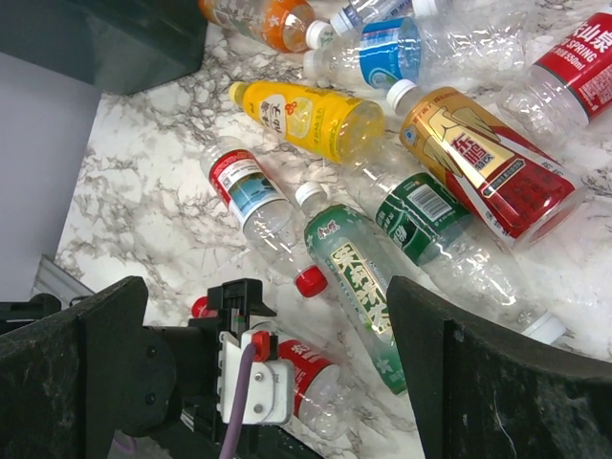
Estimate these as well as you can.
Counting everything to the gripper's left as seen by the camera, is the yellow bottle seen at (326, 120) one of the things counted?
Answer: no
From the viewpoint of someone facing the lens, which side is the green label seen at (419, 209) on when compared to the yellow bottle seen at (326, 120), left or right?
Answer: left
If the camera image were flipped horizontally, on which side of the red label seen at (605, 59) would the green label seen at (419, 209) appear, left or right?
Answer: right
